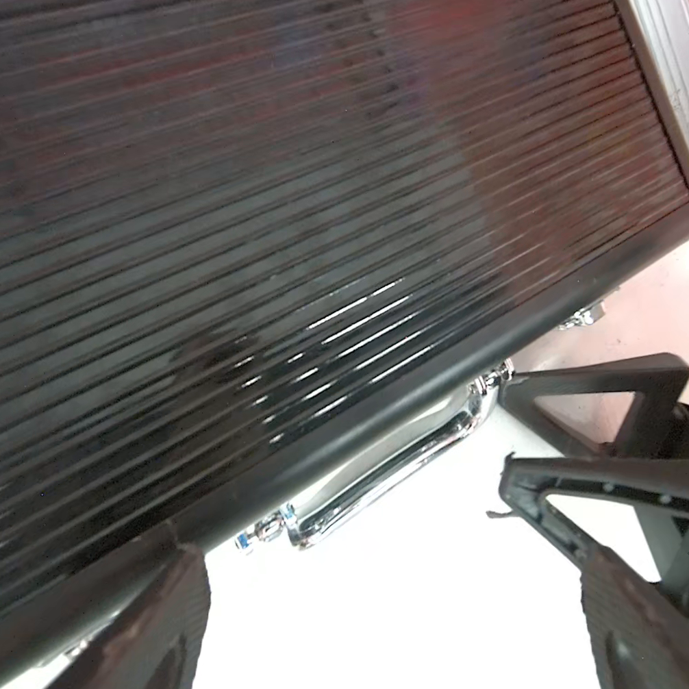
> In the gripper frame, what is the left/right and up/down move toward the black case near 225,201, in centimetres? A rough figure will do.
Left: 4 centimetres, up: 6 centimetres
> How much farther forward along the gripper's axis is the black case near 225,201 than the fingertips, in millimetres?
About 59 millimetres
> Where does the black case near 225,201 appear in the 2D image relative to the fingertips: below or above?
Above
